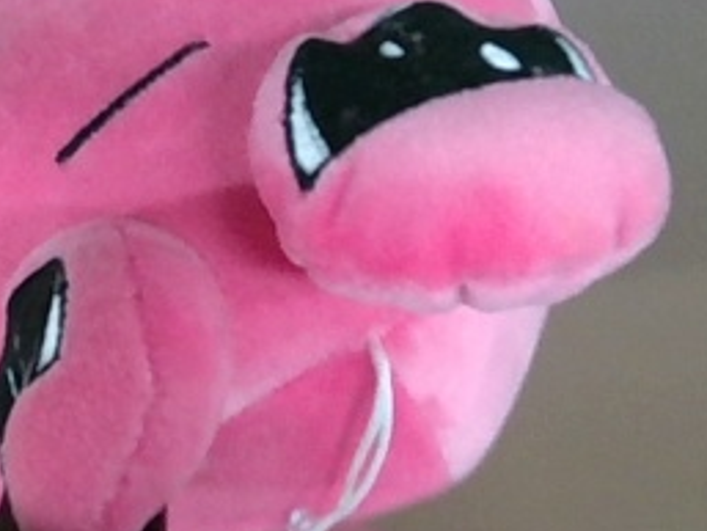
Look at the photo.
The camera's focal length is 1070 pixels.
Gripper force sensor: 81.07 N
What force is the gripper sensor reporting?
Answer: The gripper force sensor reads 81.07 N.
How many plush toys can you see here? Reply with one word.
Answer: One
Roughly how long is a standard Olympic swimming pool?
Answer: An Olympic swimming pool is 50 metres long.
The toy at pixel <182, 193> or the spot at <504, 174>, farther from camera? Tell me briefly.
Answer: My answer is the toy at pixel <182, 193>.
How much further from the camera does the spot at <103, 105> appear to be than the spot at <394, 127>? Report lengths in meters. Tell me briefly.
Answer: Depth difference is 0.028 m.
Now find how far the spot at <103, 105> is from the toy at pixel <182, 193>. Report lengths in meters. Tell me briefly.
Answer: My estimate is 0.024 m.
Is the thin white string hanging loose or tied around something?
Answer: Hanging loose
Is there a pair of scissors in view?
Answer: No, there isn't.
